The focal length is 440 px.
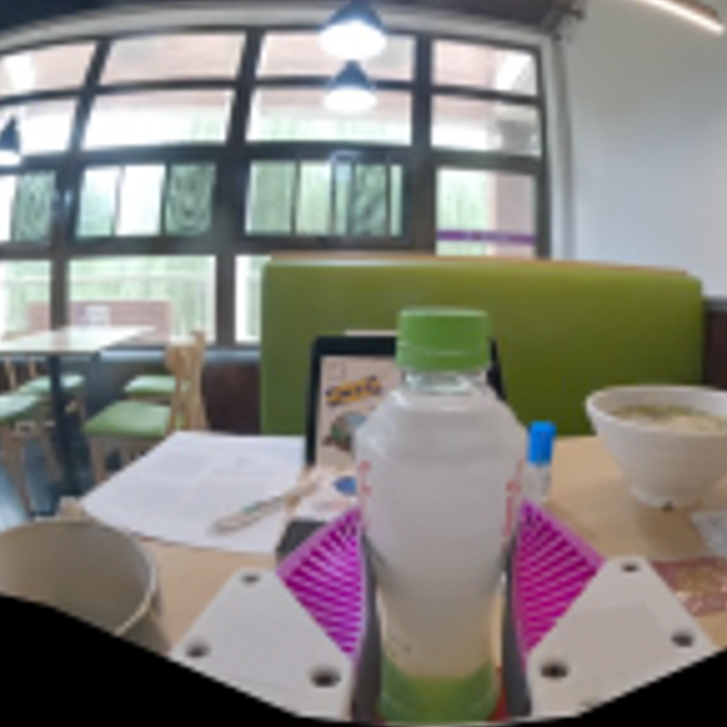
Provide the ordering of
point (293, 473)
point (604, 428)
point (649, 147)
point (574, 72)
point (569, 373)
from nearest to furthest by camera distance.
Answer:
point (604, 428)
point (293, 473)
point (569, 373)
point (649, 147)
point (574, 72)

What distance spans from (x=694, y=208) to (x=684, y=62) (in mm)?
706

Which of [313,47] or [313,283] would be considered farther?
[313,47]

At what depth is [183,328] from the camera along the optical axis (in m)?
2.951

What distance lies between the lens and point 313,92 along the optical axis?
9.019 feet

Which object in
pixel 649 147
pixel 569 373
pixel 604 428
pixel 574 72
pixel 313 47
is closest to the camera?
pixel 604 428

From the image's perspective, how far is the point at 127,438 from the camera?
1.530 meters

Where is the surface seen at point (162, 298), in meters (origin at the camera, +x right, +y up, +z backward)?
(-1.455, 0.435, -2.890)

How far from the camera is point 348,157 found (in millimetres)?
2853

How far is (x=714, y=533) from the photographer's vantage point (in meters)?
0.258

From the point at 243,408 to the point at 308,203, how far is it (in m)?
1.452

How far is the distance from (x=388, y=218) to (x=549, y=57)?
1.807 metres

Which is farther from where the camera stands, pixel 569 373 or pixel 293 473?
pixel 569 373

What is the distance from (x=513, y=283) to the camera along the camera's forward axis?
1.063 meters

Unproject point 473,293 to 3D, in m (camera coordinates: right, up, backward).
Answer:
(0.276, 0.177, -1.074)

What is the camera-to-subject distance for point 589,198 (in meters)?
2.316

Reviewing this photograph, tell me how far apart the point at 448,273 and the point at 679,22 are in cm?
173.7

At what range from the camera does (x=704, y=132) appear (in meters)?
1.171

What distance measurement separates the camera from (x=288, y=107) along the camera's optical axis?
2755 millimetres

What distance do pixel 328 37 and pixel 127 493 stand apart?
1.947 m

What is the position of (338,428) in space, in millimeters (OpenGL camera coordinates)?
(-32, -79, -531)

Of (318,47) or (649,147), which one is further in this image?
(318,47)

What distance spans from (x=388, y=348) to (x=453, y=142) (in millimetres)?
2834
